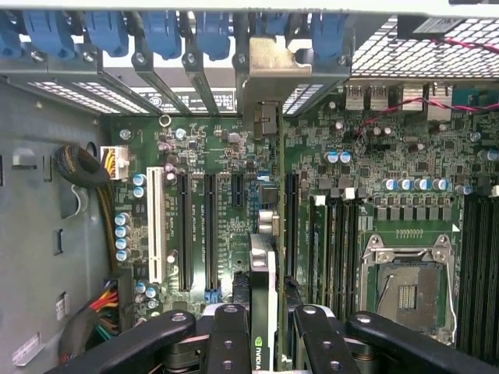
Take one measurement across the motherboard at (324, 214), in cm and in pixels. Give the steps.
True size ≈ 27.6 cm
Opposite edges: (116, 198), (464, 226)
Size in the image = √((464 - 116)² + (226 - 198)²) = 349 px
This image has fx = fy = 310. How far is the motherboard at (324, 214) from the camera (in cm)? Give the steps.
Depth = focal length × true size / size in the image = 310 × 27.6 / 349 = 24.5 cm
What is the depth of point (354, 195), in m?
0.220
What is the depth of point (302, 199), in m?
0.238
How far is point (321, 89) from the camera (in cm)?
15.0
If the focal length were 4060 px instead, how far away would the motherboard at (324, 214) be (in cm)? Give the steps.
Depth = focal length × true size / size in the image = 4060 × 27.6 / 349 = 321.1 cm
